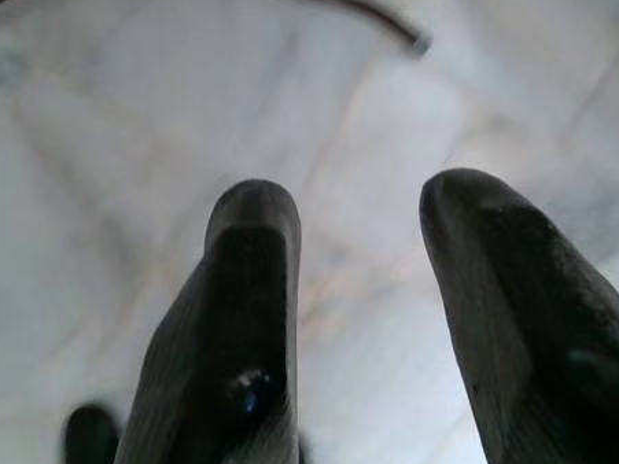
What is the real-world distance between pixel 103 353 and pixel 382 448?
332 millimetres

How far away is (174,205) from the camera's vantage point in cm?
69.4

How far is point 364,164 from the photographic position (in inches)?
27.89

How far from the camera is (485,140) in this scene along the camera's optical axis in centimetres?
74.5

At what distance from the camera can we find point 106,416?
608 mm

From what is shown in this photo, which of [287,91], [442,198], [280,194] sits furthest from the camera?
[287,91]

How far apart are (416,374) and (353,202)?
21.7cm

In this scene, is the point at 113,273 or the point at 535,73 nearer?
the point at 113,273

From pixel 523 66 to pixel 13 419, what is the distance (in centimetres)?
80.9

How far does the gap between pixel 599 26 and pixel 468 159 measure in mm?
337

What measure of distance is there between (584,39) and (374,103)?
0.36m

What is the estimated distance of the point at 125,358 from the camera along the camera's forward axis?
630 millimetres

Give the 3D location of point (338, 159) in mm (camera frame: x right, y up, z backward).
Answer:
(35, 93, -709)

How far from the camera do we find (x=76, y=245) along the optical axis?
676mm

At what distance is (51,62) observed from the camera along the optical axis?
78.0 cm

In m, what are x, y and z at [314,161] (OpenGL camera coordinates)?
(0.005, 0.091, -0.708)

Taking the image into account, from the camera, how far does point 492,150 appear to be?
29.17 inches

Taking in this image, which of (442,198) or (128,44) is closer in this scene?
(442,198)

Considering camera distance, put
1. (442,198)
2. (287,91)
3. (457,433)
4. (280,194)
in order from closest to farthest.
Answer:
(442,198) < (280,194) < (457,433) < (287,91)

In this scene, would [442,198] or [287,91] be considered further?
[287,91]

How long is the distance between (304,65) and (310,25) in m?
0.07

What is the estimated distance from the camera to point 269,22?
787 millimetres

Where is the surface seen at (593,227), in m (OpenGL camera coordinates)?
(0.367, 0.007, -0.720)
